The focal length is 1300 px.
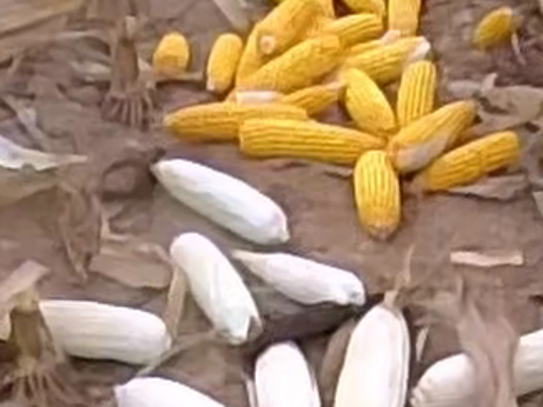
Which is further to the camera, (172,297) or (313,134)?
(313,134)

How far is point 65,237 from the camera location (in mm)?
1516

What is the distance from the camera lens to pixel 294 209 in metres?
1.592

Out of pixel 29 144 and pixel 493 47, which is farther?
pixel 493 47

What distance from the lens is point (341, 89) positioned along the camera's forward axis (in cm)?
178.6

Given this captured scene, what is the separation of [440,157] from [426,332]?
33.8 centimetres

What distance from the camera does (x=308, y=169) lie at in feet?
5.378

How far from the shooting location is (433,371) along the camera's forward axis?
1269 mm

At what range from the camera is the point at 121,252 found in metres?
1.479

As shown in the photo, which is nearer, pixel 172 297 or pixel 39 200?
pixel 172 297

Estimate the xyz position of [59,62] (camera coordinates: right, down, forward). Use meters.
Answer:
(-0.304, -0.202, 1.844)

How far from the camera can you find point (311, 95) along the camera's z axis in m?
1.805

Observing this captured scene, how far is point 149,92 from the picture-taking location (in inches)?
70.26

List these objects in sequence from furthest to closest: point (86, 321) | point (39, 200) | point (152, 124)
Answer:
point (152, 124)
point (39, 200)
point (86, 321)

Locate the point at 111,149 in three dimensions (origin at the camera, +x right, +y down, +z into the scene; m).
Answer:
(-0.217, -0.073, 1.744)

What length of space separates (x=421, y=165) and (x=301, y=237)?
0.193 metres

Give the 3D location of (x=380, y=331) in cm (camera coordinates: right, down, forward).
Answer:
(10.6, 12.5, 127.7)

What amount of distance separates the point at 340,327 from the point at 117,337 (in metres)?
0.228

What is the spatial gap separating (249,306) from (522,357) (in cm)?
28.7

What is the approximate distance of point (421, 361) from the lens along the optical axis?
131.4 cm

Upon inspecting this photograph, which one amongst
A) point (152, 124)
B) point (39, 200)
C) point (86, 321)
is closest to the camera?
point (86, 321)

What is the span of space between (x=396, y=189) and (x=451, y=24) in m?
0.515

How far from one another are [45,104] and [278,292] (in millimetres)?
554
